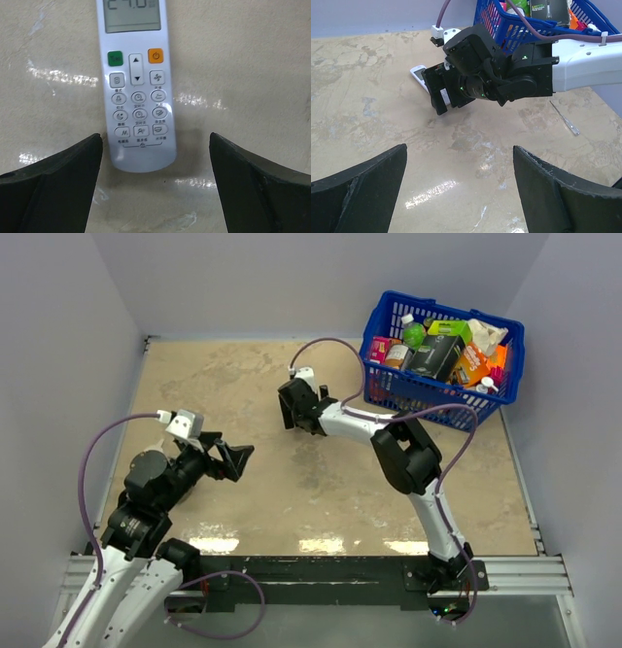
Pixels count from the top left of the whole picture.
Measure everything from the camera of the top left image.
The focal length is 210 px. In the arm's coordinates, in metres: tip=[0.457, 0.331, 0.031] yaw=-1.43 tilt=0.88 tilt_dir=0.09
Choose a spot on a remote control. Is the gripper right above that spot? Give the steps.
Remote control: at (135, 79)
Spot straight below the gripper: (155, 138)
Gap right in the image ≈ -0.014 m
Gap up in the image ≈ 0.040 m
Image right, in the arm's axes = (cos(yaw), sin(yaw)) = (cos(-1.43), sin(-1.43)) = (0.140, -0.990)
Image up, in the arm's axes = (-sin(yaw), cos(yaw)) = (0.990, 0.140)
Move = gap right × image right + gap up × image up = -0.014 × (0.140, -0.990) + 0.040 × (0.990, 0.140) = (0.038, 0.019) m
Target = tip + move = (0.457, 0.331) + (0.038, 0.019) = (0.495, 0.350) m
Distance to move = √(0.038² + 0.019²) = 0.042 m
Lined up (within 0.02 m)? 0.042 ≥ 0.02, so no
